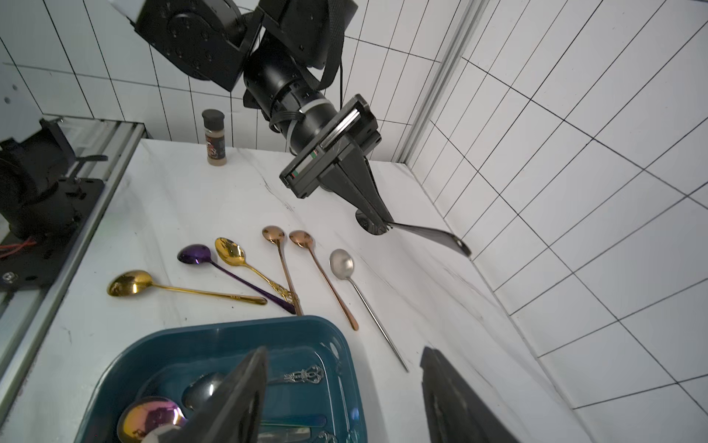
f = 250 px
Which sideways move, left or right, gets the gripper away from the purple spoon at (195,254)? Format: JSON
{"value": "right"}
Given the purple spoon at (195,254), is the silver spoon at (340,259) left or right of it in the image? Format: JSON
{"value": "right"}
